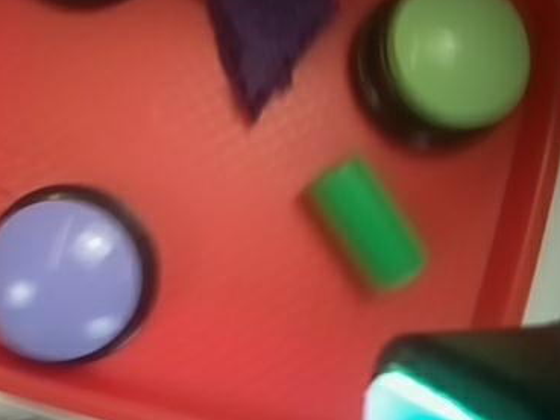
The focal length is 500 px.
Camera distance of the green button at (454, 52)?
Approximately 26.6 cm

For this image, determine the depth of the red tray at (228, 363).
Approximately 26.8 cm

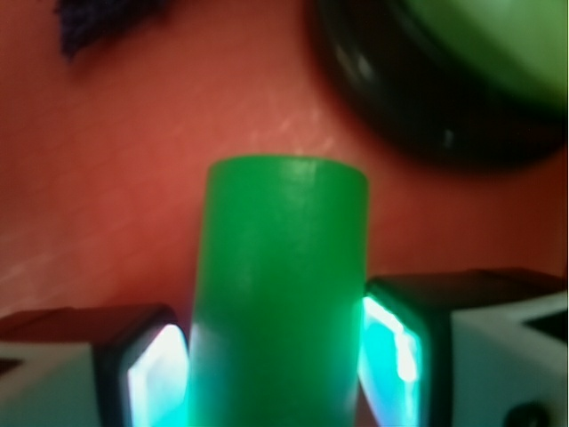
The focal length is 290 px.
Camera distance of the surface at (38, 126)?
Approximately 9.1 cm

For this image, determine the depth of the surface at (312, 59).
Approximately 10.1 cm

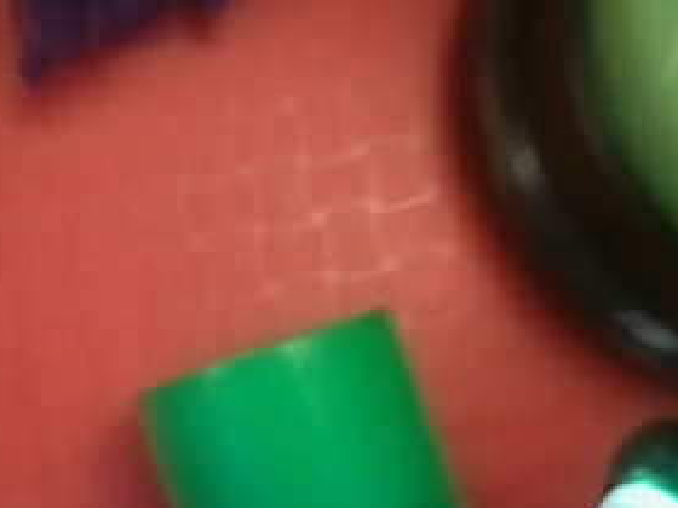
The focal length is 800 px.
Camera distance of the surface at (381, 129)?
Approximately 12.7 cm

For this image, determine the depth of the surface at (207, 112).
Approximately 12.2 cm

